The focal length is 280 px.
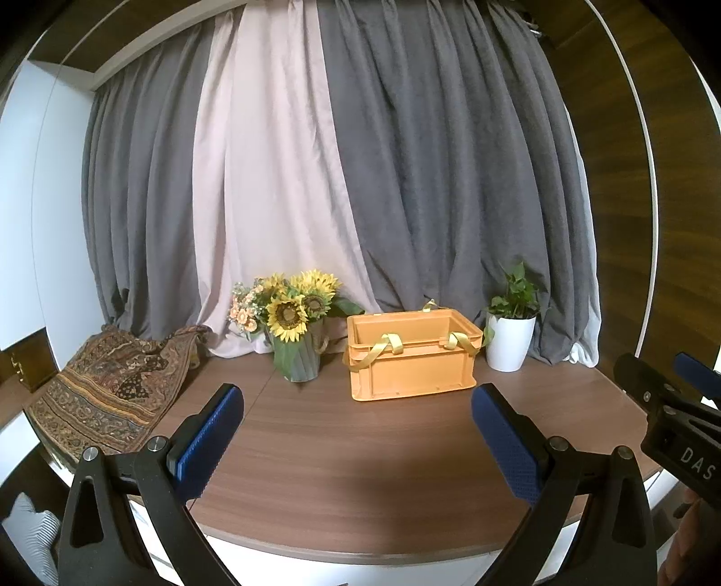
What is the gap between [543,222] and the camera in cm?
59.3

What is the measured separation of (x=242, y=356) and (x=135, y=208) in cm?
61.8

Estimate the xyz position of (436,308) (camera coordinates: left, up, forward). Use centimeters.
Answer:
(-21.3, -0.5, 72.7)

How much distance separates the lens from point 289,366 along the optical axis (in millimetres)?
561

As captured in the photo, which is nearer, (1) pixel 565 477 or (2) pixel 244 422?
(1) pixel 565 477

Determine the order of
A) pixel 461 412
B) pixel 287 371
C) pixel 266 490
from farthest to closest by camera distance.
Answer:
pixel 287 371 → pixel 461 412 → pixel 266 490

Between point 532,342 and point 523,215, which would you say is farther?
point 532,342

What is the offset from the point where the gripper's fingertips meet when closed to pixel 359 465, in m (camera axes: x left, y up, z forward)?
(-0.003, -0.230, 0.279)

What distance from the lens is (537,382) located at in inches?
22.51

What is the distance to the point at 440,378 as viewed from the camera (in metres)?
0.58

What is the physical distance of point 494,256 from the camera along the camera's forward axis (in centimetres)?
72.2

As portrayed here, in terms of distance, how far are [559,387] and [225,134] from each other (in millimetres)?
1115

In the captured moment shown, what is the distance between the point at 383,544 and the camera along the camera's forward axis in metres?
0.26

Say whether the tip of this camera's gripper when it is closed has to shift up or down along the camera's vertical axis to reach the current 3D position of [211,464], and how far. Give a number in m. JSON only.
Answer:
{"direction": "down", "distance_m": 0.017}

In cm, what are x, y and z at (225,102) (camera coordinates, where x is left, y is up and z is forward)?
(38.3, 59.5, 57.4)

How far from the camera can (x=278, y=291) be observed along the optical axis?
0.57 meters

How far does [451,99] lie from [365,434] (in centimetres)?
81.1

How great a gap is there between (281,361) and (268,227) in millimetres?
357

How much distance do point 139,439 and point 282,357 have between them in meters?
0.39

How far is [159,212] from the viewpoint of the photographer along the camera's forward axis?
64.9 centimetres

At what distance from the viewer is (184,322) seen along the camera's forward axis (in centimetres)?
81.9

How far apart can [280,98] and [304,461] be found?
0.86m

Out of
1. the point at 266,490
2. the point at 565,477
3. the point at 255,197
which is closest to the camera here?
the point at 565,477

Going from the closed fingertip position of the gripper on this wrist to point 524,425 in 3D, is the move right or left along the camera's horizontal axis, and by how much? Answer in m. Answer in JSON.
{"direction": "right", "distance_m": 0.054}

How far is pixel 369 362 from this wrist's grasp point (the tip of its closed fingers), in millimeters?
419

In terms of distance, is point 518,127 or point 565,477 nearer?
point 565,477

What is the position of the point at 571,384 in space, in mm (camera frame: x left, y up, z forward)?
(-545, -199, 529)
